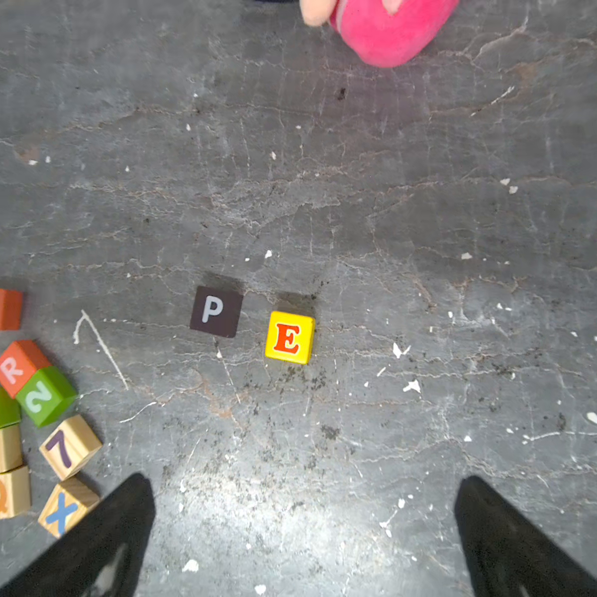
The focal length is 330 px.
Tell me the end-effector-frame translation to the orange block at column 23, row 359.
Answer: Left: 21.6 cm, then down: 6.2 cm, then forward: 14.1 cm.
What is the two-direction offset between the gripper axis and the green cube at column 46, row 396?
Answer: Left: 19.5 cm, then down: 8.2 cm.
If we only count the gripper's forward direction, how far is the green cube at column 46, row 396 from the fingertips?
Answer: 12.6 cm.
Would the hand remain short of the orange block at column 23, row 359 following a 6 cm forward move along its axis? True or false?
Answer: True.
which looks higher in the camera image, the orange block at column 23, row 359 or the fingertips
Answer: The orange block at column 23, row 359.
